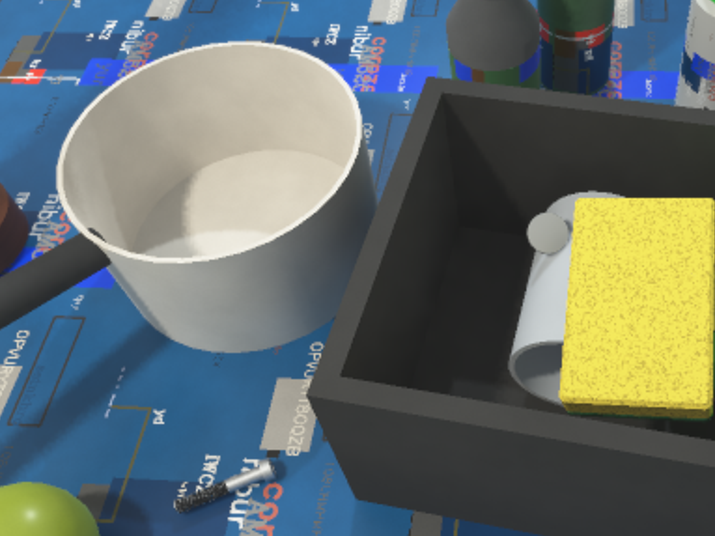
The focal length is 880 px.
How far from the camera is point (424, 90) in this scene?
0.48 metres

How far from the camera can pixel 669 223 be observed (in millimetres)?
387

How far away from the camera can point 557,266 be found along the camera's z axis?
45.6 centimetres

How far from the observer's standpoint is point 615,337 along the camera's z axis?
0.38m

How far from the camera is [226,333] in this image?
52.6 centimetres

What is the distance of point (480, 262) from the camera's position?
1.800ft

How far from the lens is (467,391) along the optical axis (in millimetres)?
497

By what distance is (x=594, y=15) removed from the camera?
1.836 ft
